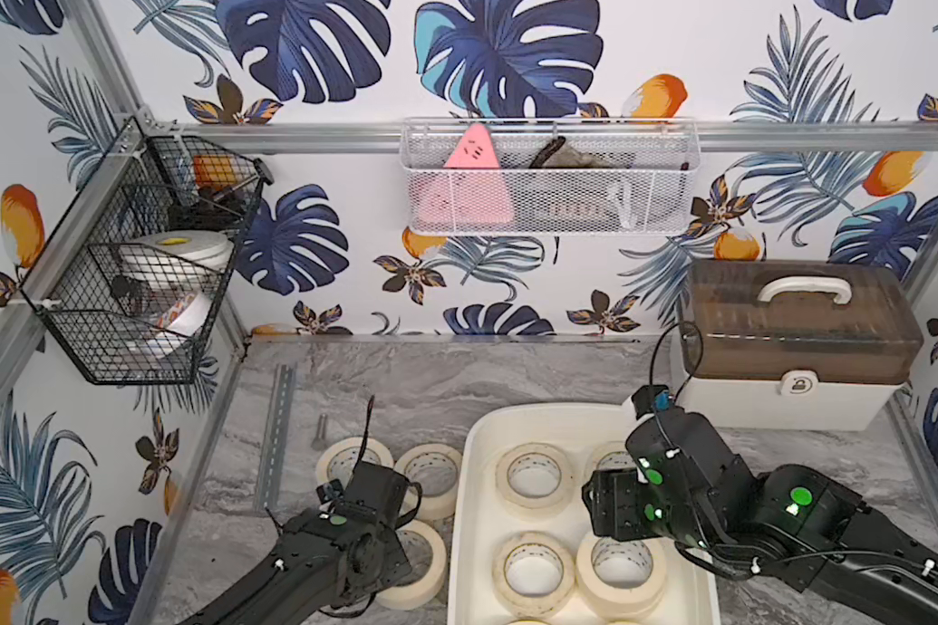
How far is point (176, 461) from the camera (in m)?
1.078
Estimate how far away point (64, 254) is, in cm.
77.1
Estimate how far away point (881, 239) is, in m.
1.099
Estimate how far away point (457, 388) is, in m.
1.164
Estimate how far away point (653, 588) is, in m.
0.862
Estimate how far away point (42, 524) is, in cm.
77.5
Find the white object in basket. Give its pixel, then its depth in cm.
(163, 275), 82.2 cm
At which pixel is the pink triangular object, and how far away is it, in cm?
(471, 190), 88.6 cm
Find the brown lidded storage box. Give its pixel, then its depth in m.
(802, 345), 0.970 m
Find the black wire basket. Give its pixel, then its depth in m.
(133, 276), 0.824 m
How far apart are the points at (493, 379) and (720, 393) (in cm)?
38.6
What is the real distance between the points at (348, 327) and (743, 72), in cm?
77.8
